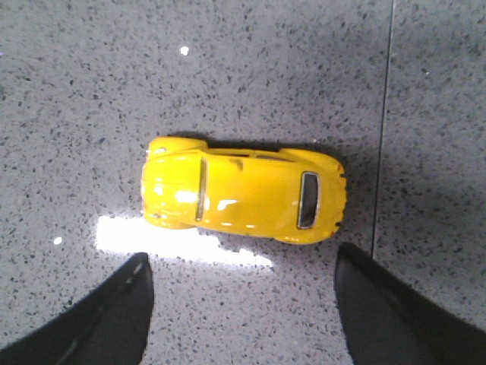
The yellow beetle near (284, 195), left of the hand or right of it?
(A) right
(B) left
(A)
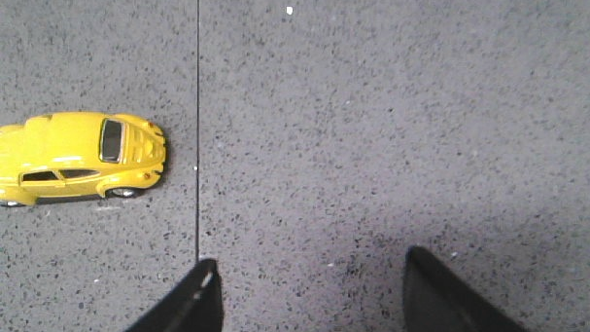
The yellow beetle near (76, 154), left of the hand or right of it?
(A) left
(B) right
(A)
